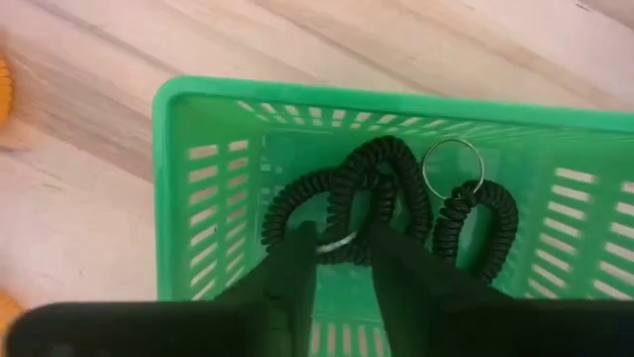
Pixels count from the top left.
Work out whether point (103, 103) or the green bin at (199, 199) is the more distant one.
Answer:
Point (103, 103)
Who is nearer to the camera, point (369, 98) or point (445, 195)?
Answer:
Point (369, 98)
dist point (275, 79) to the green bin at (199, 199)? A rough figure will do. Write numbers in words.
Answer:
Six centimetres
distance from camera to point (275, 79)? A rough figure will do. Write numbers in words.
Answer:
Fourteen centimetres
Is the camera more than 22 centimetres away from point (446, 251)? Answer yes or no.
Answer:
No
For this image, determine the depth of point (114, 34). A rough figure will do. Write numbers in words.
Answer:
Fourteen centimetres
Please tell me the depth of point (266, 250) as seen from the camera. A rough figure will do. Write numbers in words.
Answer:
Fourteen centimetres
